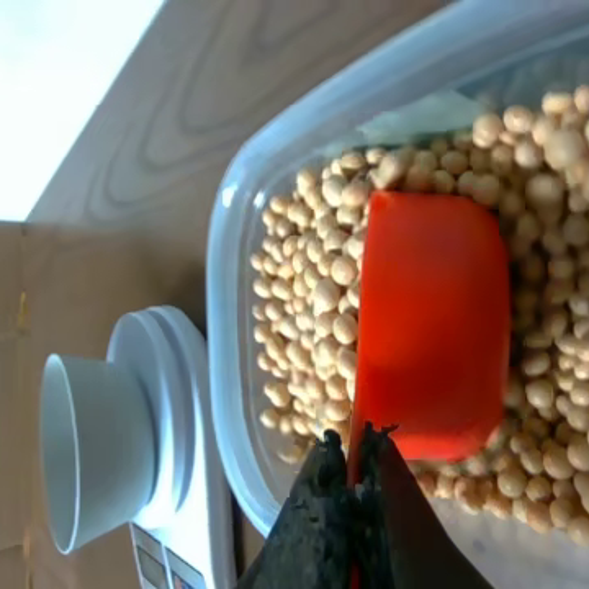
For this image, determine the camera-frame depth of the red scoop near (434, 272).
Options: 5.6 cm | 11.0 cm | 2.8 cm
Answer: 11.0 cm
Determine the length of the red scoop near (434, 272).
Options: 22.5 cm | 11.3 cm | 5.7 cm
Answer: 5.7 cm
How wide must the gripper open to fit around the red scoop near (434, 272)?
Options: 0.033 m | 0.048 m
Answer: 0.033 m
